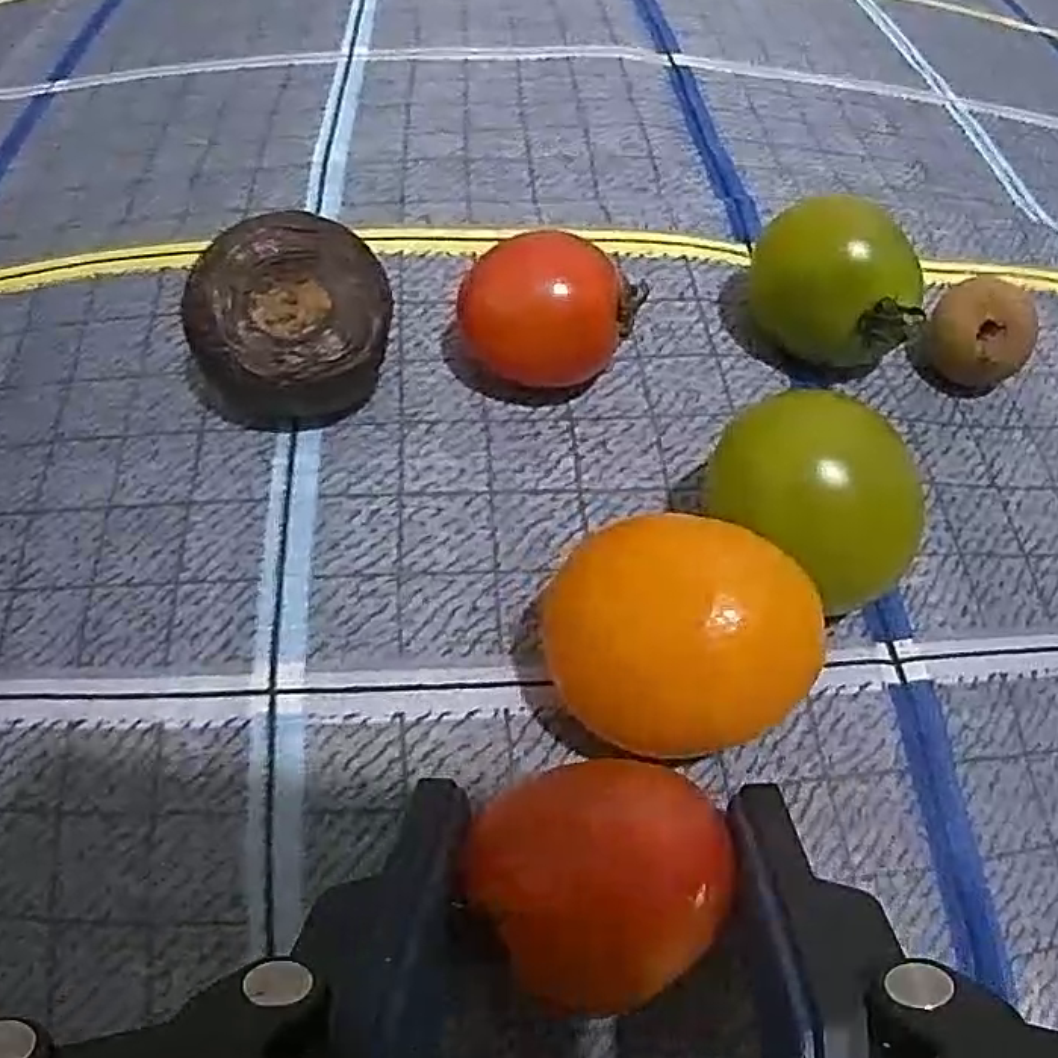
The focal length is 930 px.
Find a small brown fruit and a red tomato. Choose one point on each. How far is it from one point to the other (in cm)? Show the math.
Small brown fruit: at (978, 332), depth ≈ 18.4 cm
Red tomato: at (595, 887), depth ≈ 9.9 cm
Gap in the image plane ≈ 11.9 cm
Depth gap = 18.4 - 9.9 = 8.5 cm
Total distance = √(gap in the image plane² + depth gap²) = √(11.9² + 8.5²) = 14.6 cm
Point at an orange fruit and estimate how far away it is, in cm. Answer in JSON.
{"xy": [686, 633], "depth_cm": 11.9}
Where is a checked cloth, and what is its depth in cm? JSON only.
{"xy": [438, 146], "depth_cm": 22.7}
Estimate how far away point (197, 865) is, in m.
0.122
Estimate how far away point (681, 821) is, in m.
0.105
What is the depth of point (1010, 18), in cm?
36.2
